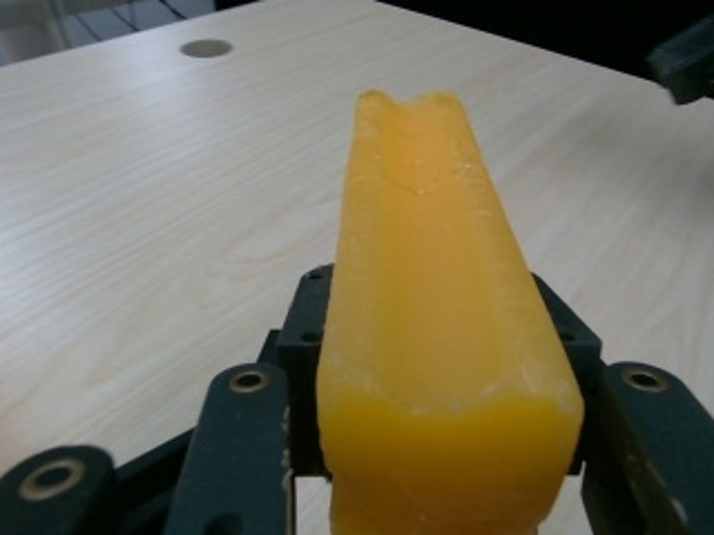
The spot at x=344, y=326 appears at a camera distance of 7.0 centimetres.
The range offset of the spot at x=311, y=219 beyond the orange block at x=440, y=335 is 22.5 centimetres.
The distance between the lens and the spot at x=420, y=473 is 6.2 centimetres.
